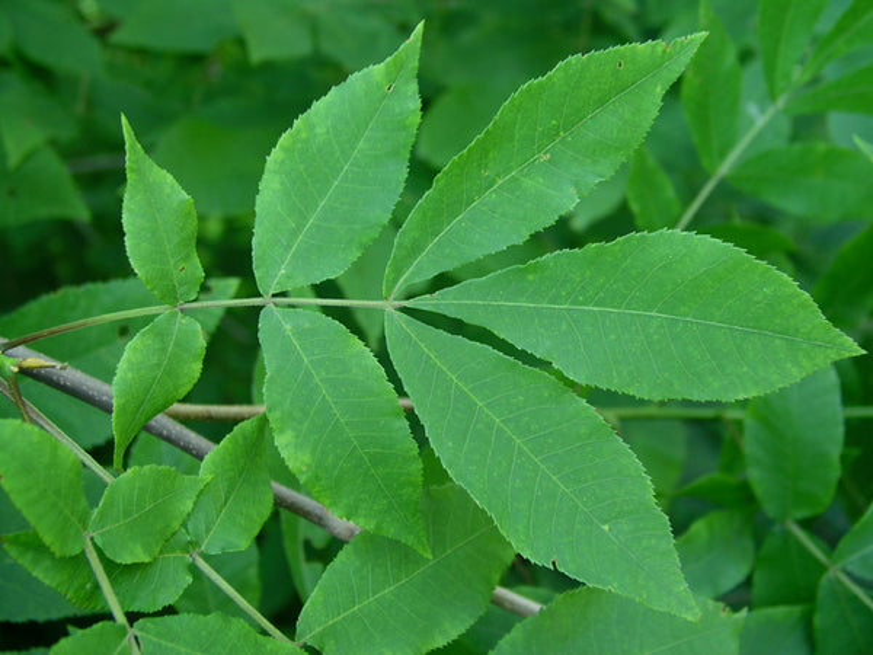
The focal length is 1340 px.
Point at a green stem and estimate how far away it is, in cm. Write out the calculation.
Position in the image: (731, 160)
Endpoints: (677, 229), (786, 92)
Size in the image = sqrt((786 - 677)^2 + (229 - 92)^2) = 175 px
Actual size: about 7.0 cm
Distance = focal length * actual size / size in the image = 1340 * 7.0 / 175 = 53.6 cm
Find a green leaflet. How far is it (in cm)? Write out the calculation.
Position in the image: (655, 319)
Endpoints: (411, 302), (856, 350)
Size in the image = sqrt((856 - 411)^2 + (350 - 302)^2) = 448 px
Actual size: about 12.5 cm
Distance = focal length * actual size / size in the image = 1340 * 12.5 / 448 = 37.4 cm
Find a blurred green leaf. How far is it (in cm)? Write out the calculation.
Position in the image: (796, 446)
Endpoints: (782, 520), (808, 376)
Size in the image = sqrt((808 - 782)^2 + (520 - 376)^2) = 146 px
Actual size: about 5.5 cm
Distance = focal length * actual size / size in the image = 1340 * 5.5 / 146 = 50.5 cm
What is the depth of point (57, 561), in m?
0.366
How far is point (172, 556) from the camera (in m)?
0.382
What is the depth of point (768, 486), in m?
0.506
